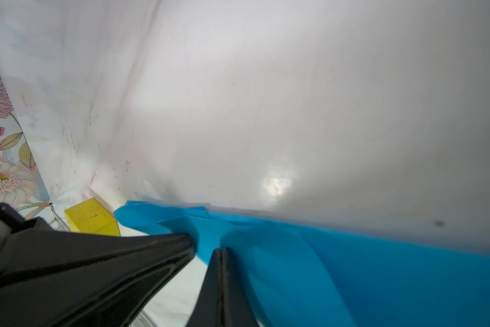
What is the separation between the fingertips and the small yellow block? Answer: 17.1 cm
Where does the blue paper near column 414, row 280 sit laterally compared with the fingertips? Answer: right: 5.3 cm
